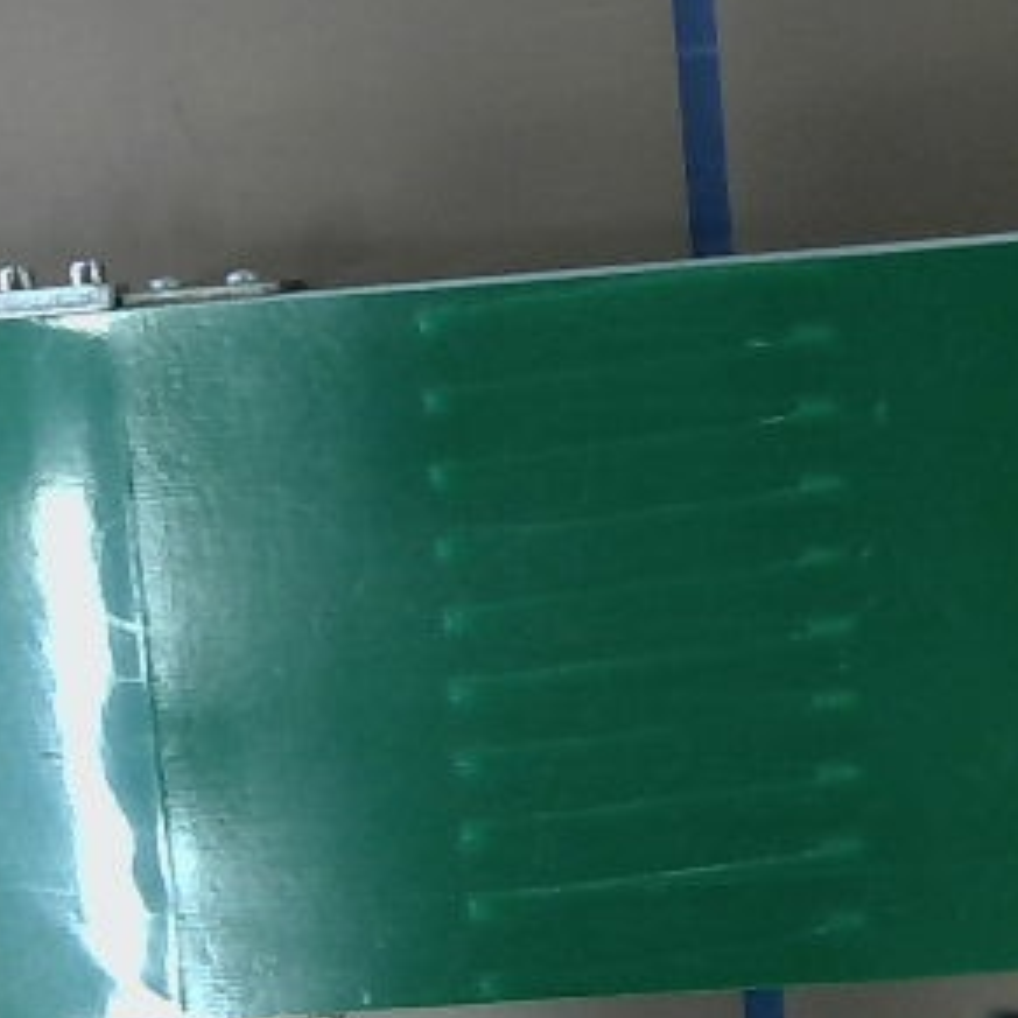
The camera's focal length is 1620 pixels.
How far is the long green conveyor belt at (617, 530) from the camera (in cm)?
33.2
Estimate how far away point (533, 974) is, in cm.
33.4
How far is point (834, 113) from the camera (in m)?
0.382
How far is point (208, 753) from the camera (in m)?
0.333
